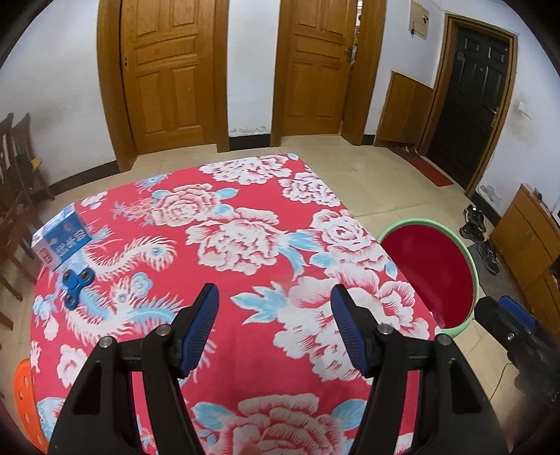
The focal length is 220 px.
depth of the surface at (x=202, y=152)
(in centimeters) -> 163.3 centimetres.
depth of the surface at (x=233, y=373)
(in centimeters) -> 16.7 centimetres.
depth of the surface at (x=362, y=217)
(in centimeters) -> 119.1 centimetres.
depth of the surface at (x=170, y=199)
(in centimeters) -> 33.9 centimetres.
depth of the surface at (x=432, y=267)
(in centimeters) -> 39.9 centimetres.
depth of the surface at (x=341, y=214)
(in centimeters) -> 33.3 centimetres.
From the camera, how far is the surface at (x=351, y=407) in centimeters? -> 14.3 centimetres.
